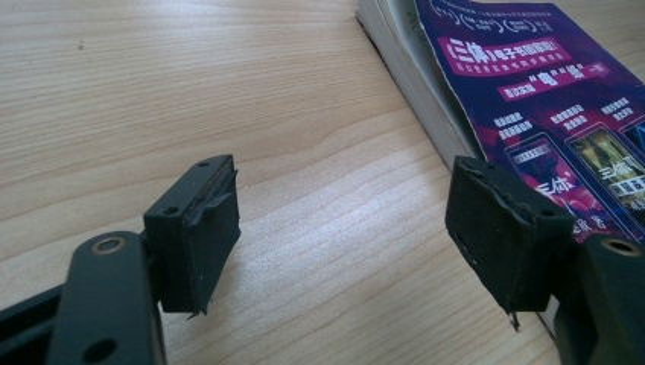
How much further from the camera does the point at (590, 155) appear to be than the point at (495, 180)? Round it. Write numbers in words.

Eight centimetres.

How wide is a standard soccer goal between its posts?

A standard full-size soccer goal is 7.32 metres wide between its posts.

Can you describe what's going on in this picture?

Two gripper jaws reach in from the left and right over a light wood-grain surface. A thick book or magazine with a dark purple-blue cover and Chinese text lies at the right, partly hidden by one of the jaws. The rest of the surface in view is mostly clear.

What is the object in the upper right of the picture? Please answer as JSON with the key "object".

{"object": "a thick paperback book or magazine"}

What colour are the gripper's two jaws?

The gripper's two jaws are black.

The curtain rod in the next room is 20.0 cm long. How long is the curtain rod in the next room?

The curtain rod in the next room is 20.0 cm long.

